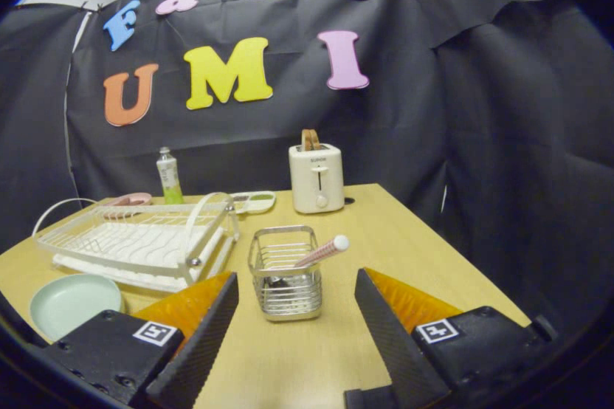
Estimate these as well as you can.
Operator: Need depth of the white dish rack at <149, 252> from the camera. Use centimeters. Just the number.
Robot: 37.6
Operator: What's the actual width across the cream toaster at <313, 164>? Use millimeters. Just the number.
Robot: 109
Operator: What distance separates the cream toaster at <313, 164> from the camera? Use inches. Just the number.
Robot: 19.1
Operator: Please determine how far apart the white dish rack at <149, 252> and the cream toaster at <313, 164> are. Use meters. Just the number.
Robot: 0.394
